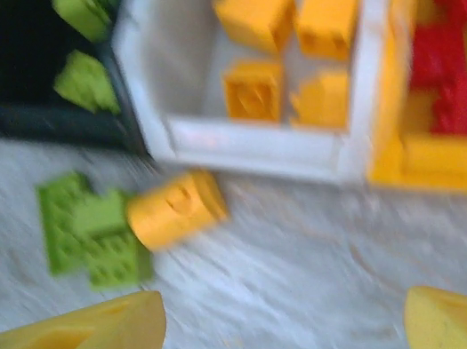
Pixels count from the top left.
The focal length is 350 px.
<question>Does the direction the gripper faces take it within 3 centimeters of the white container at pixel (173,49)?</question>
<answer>no</answer>
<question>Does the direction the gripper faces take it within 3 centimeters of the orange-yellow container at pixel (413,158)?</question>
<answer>no</answer>
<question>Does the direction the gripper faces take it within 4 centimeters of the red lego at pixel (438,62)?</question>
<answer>no</answer>
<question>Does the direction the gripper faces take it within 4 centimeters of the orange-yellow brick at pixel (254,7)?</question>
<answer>no</answer>
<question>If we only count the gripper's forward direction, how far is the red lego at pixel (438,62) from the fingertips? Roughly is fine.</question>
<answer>roughly 5 inches</answer>
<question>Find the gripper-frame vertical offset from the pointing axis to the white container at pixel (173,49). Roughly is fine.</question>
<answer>up by 2 inches</answer>
